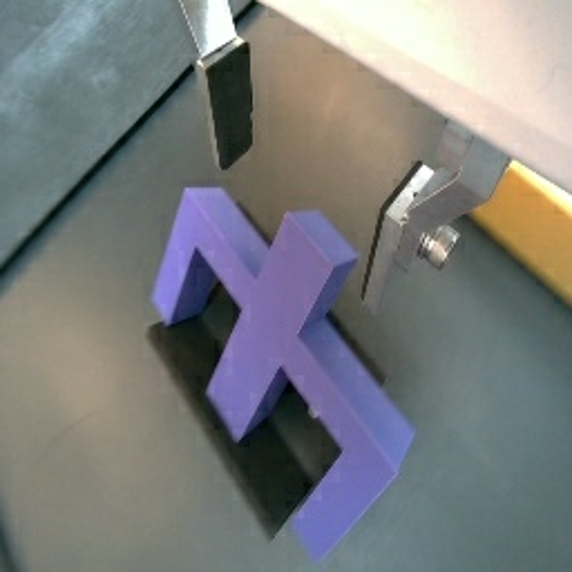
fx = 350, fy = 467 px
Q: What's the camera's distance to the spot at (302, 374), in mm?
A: 168
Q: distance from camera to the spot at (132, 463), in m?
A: 0.236
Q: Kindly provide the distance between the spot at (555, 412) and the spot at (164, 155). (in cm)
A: 31.6
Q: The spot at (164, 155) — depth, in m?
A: 0.303
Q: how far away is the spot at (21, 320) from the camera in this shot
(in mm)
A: 280
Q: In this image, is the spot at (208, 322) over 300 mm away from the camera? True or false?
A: False
